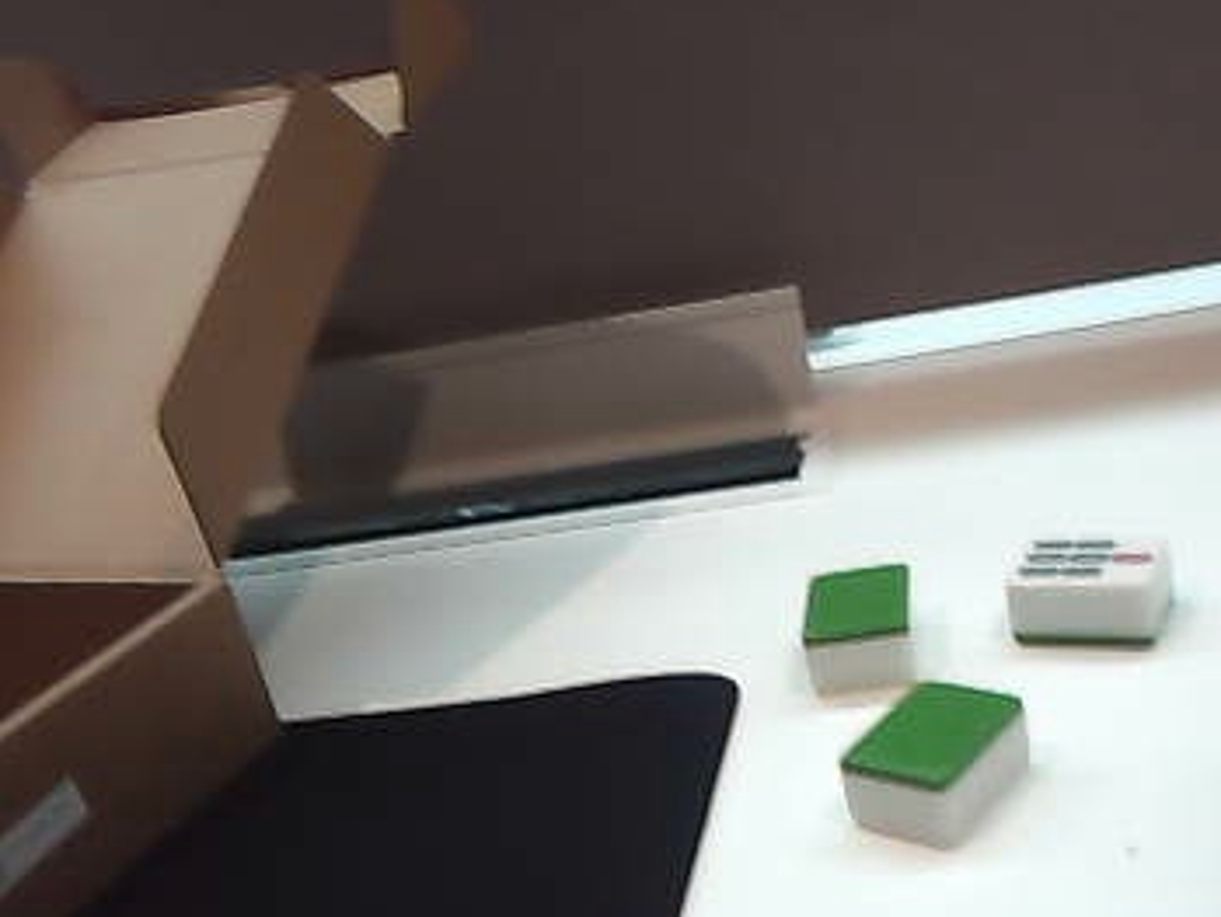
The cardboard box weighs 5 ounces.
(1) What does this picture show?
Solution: It shows a white table with three small tiles, part of a dark mat and an open cardboard box.
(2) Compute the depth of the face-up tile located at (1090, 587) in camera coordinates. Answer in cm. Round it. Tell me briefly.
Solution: About 47 centimetres from the camera.
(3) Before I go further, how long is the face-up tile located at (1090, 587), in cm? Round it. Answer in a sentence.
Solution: It's about 5 centimetres long.
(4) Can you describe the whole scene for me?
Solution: An open brown cardboard box stands on the left, next to a dark mat on a white surface. Three small green-and-white tiles lie on the right, one of them showing a face with dark and red marks. Behind them are a see-through panel with a dark strip along its base and a dark brown background.
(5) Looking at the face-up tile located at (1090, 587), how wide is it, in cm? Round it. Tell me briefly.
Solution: The face-up tile located at (1090, 587): about 3 centimetres.
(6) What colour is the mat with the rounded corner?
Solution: The mat is black.
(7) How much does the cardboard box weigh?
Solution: The cardboard box weighs 5 ounces.
